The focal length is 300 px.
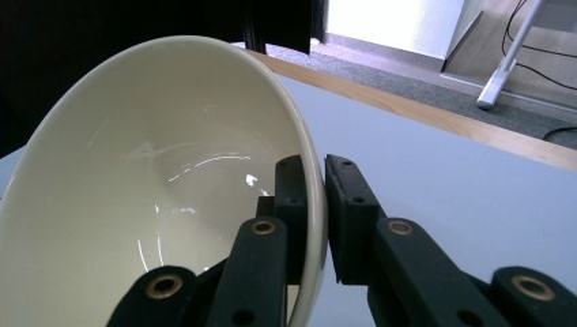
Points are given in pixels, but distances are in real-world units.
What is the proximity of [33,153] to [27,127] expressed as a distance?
112.4cm

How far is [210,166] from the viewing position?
185mm

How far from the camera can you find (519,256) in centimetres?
23.7

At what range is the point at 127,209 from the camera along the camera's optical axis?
0.586 ft

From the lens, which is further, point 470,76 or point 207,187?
point 470,76

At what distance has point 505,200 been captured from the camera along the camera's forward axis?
0.903 feet

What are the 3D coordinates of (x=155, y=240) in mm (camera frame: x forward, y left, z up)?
(180, 80, -47)

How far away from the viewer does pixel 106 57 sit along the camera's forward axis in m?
1.099

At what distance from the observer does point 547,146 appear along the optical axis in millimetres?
347

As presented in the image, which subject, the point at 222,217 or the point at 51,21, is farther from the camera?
the point at 51,21

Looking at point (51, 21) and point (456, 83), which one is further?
point (456, 83)

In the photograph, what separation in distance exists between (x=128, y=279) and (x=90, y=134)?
8.6cm

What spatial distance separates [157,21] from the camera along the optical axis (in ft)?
3.932

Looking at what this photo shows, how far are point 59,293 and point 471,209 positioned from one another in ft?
1.013

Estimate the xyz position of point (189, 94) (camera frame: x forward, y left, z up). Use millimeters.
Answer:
(168, 56, 39)

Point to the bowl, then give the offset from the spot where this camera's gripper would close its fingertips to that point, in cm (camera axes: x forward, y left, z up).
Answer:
(157, 177), offset (7.2, 9.1, -0.3)

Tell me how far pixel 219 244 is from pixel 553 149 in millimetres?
393

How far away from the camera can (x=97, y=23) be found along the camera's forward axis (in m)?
1.031
